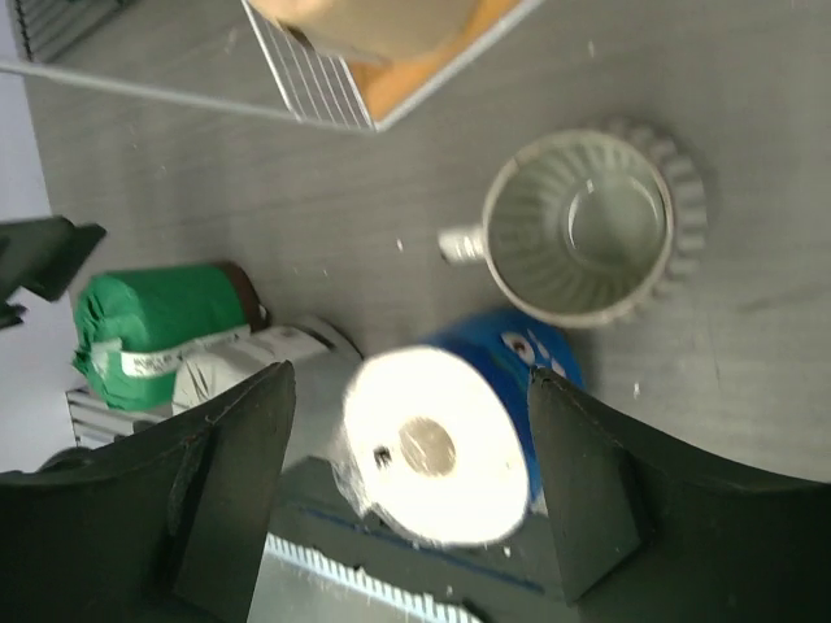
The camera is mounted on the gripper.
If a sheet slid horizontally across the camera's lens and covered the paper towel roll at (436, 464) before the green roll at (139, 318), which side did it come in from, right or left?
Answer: right
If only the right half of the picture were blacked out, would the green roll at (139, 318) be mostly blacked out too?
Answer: no
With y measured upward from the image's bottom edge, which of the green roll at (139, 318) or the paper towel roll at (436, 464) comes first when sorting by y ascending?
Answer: the paper towel roll
